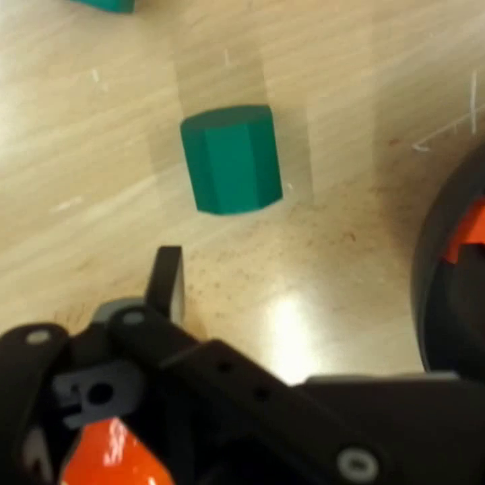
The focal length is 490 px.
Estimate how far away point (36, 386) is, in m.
0.089
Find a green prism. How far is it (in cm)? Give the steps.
Pixel: (229, 133)
Edge pixels: (188, 167), (277, 153)
Size in the image = sqrt((277 - 188)^2 + (167 - 153)^2) = 90 px
Real size ≈ 3.6 cm
Distance from the camera = focal length * real size / size in the image = 490 * 3.6 / 90 = 19.6 cm
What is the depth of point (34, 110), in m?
0.221
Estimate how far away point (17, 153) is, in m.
0.228
